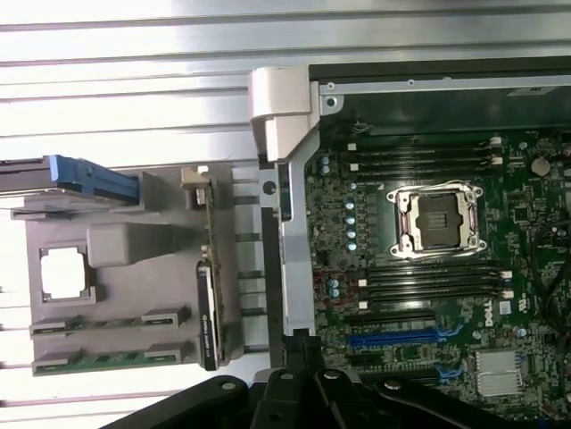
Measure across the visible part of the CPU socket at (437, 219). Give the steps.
Actual size: about 8.3 cm
Edges: (398, 222), (476, 217)
Apparent size = sqrt((476 - 398)^2 + (222 - 217)^2) = 78 px
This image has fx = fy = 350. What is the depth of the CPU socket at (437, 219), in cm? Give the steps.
Depth = focal length * actual size / apparent size = 350 * 8.3 / 78 = 37.2 cm
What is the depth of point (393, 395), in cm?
9.7
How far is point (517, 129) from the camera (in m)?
0.366
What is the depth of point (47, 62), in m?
0.379
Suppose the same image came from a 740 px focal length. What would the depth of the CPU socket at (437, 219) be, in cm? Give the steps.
Depth = focal length * actual size / apparent size = 740 * 8.3 / 78 = 78.7 cm
